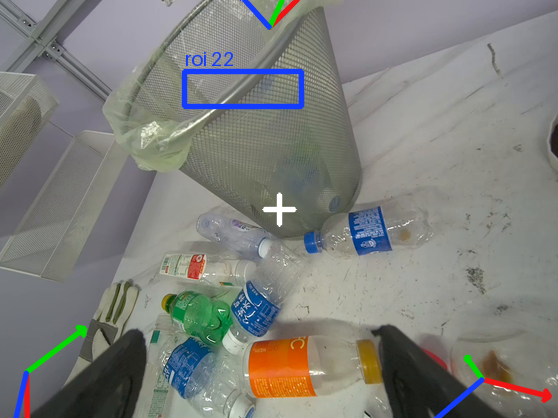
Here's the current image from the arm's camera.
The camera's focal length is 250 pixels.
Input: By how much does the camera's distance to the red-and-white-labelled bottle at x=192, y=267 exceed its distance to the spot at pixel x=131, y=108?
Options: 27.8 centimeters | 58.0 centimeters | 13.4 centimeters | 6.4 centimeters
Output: 13.4 centimeters
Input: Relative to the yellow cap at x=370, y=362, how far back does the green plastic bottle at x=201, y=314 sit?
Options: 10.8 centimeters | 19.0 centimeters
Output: 10.8 centimeters
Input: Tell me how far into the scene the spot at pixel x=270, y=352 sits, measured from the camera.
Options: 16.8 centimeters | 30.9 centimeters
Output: 30.9 centimeters
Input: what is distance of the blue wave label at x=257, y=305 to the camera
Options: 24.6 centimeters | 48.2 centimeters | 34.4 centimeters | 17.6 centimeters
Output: 34.4 centimeters
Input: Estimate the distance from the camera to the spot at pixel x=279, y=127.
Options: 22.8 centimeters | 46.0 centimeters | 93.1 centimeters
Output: 22.8 centimeters
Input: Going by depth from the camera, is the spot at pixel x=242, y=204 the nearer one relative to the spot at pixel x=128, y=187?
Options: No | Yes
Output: Yes
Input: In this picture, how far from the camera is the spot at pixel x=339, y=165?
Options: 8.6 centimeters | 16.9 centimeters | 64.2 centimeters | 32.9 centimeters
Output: 32.9 centimeters
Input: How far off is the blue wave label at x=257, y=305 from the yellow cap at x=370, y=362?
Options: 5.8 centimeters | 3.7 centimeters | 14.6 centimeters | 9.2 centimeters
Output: 14.6 centimeters
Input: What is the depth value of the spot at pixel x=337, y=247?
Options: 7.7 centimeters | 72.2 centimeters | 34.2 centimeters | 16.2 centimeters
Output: 34.2 centimeters
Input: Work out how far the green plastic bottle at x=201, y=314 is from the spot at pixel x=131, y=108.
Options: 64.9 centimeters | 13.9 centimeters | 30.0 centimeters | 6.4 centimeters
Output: 30.0 centimeters
